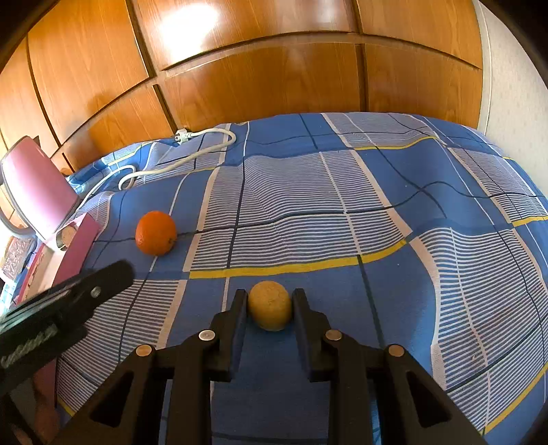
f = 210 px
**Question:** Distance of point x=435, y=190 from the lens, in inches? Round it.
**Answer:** 5 inches

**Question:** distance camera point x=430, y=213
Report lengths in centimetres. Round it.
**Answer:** 12 centimetres

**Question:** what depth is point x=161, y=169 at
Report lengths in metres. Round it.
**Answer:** 0.24 metres

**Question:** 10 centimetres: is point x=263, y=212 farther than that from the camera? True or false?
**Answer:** true

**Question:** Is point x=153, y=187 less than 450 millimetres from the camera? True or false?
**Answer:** true

